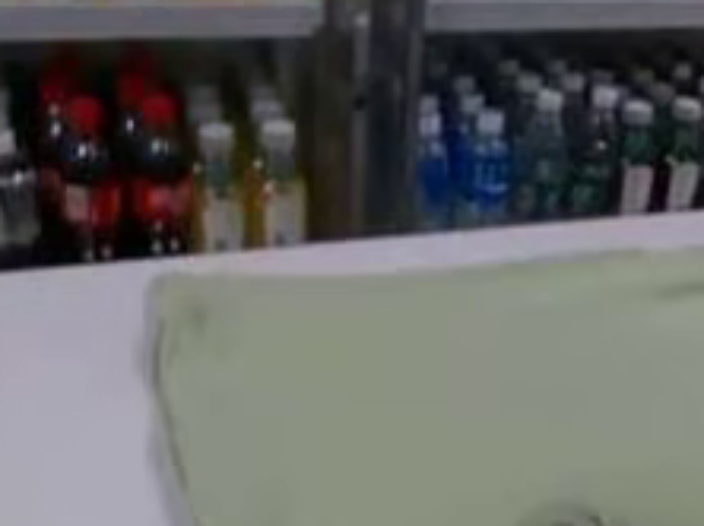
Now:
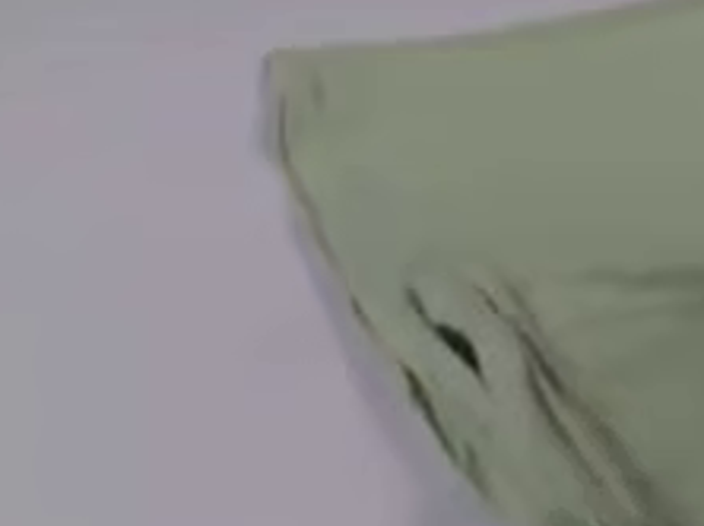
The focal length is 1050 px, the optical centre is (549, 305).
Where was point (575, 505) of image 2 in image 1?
out of view
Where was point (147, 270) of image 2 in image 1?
out of view
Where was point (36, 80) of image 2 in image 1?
out of view
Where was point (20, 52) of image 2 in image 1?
out of view
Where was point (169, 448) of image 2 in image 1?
out of view
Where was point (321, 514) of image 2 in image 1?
out of view
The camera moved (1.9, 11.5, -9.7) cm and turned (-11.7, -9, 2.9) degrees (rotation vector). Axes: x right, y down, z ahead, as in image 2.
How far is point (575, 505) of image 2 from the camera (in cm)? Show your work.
Same point in image 1: out of view, so can't triangulate
Estimated depth ~ 26.5 cm
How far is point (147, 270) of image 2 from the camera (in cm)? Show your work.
Same point in image 1: out of view, so can't triangulate
Estimated depth ~ 34.9 cm
